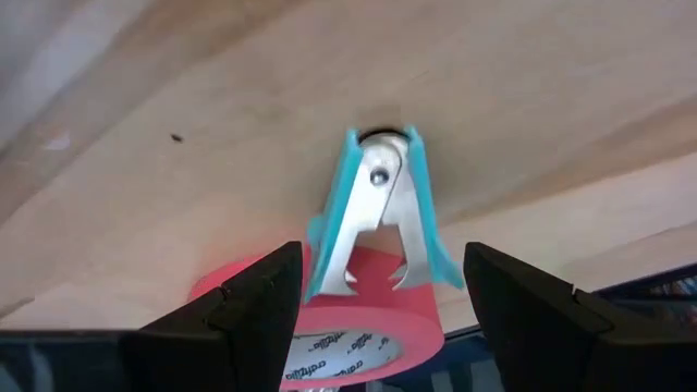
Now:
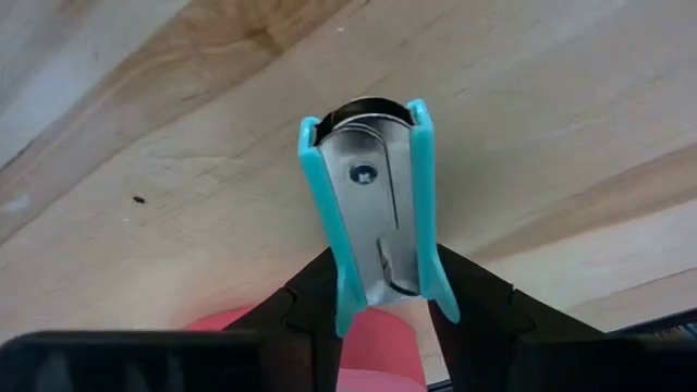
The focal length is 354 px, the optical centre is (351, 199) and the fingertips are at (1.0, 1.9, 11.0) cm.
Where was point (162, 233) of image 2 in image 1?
[197, 175]
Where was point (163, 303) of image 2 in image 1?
[188, 251]
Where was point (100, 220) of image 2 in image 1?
[139, 160]
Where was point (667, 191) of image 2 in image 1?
[677, 140]
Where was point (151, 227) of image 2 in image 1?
[187, 166]
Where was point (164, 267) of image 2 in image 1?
[197, 211]
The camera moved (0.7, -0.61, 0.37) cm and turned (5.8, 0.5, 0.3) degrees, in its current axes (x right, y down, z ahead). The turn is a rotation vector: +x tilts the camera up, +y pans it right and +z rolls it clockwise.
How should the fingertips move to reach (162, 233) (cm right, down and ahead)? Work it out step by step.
In image 1: (197, 175)
Lens distortion: small
Without the rotation = (197, 175) rotated by (-5.8, -0.5, -0.3) degrees = (194, 212)
Parallax in x = 194 − 162 = 32 px
Pixels from centre = 194 − 351 = -157 px
Depth = (focal length × move right − pixels from centre × move ahead) ÷ parallax = (354 × 0.7 − (-157) × 0.37) ÷ 32 = (247.8 − (-58.09)) ÷ 32 = 305.89 ÷ 32 = 9.6 cm
Right of the camera = (x − centre x) × depth ÷ focal length = (162 − 351) × 9.6 ÷ 354 = -5.1 cm
Down from the camera = (y − centre y) × depth ÷ focal length = (233 − 199) × 9.6 ÷ 354 = 0.9 cm
From the fingertips = (right, down, depth) − fingertips = (-5.1, 0.9, 9.6) − (1.0, 1.9, 11.0) = (-6.1, -1.0, -1.4) cm
Is that point where the fingertips would close? no
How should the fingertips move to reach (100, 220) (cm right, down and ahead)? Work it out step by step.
In image 1: (139, 160)
Lens distortion: small
Without the rotation = (139, 160) rotated by (-5.8, -0.5, -0.3) degrees = (136, 197)
Parallax in x = 136 − 100 = 36 px
Pixels from centre = 136 − 351 = -215 px
Depth = (focal length × move right − pixels from centre × move ahead) ÷ parallax = (354 × 0.7 − (-215) × 0.37) ÷ 36 = (247.8 − (-79.55)) ÷ 36 = 327.35 ÷ 36 = 9.1 cm
Right of the camera = (x − centre x) × depth ÷ focal length = (100 − 351) × 9.1 ÷ 354 = -6.5 cm
Down from the camera = (y − centre y) × depth ÷ focal length = (220 − 199) × 9.1 ÷ 354 = 0.5 cm
From the fingertips = (right, down, depth) − fingertips = (-6.5, 0.5, 9.1) − (1.0, 1.9, 11.0) = (-7.5, -1.4, -1.9) cm
Is that point where the fingertips would close? no
